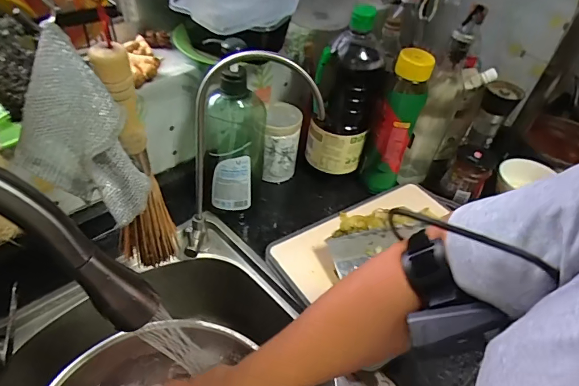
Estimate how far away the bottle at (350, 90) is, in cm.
67.2
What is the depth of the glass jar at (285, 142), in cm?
74.0
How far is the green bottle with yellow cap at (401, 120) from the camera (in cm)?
67.7
